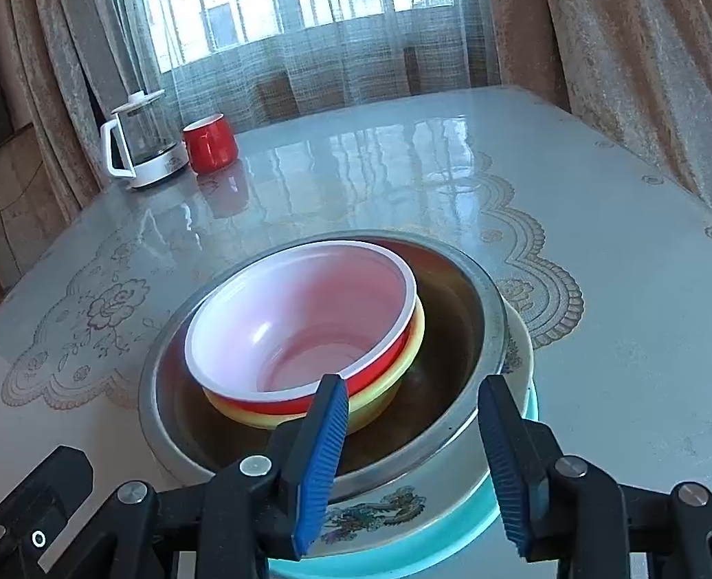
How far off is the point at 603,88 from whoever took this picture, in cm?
Roughly 73.3 cm.
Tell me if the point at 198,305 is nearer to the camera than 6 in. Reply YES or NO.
NO.
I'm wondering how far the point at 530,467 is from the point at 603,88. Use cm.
Roughly 95.4 cm.
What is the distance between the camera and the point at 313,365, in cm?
Roughly 24.2 cm.
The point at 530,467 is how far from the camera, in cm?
Roughly 7.5 cm.
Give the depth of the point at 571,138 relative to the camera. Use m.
Roughly 0.506 m.
